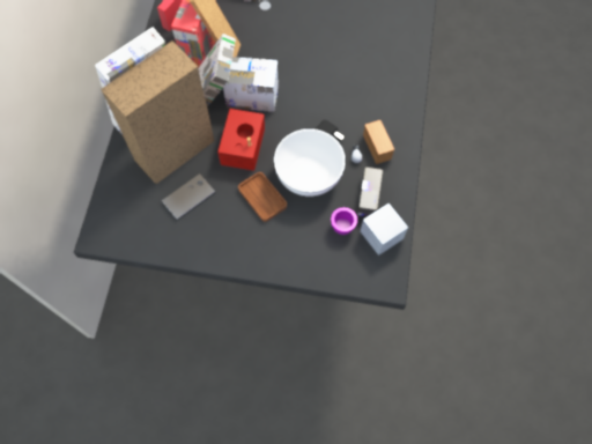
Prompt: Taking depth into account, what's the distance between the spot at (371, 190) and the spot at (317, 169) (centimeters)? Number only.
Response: 11.5

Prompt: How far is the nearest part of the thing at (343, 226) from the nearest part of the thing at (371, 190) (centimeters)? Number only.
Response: 1.3

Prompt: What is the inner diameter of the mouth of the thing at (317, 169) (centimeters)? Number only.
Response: 12.2

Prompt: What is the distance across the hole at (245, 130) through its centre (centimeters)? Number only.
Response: 3.3

